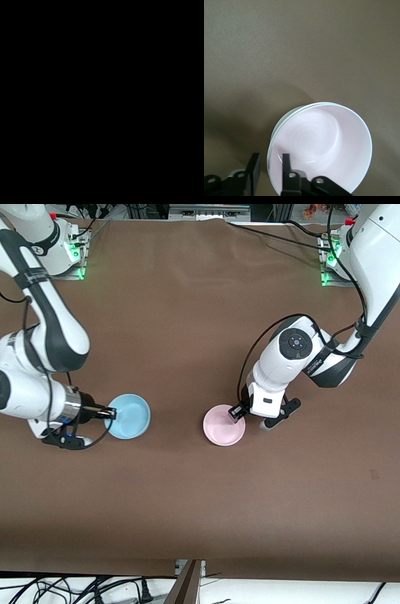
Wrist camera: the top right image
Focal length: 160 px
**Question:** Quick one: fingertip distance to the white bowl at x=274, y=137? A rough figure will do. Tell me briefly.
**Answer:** The distance separating the white bowl at x=274, y=137 from the fingertips is 3 centimeters.

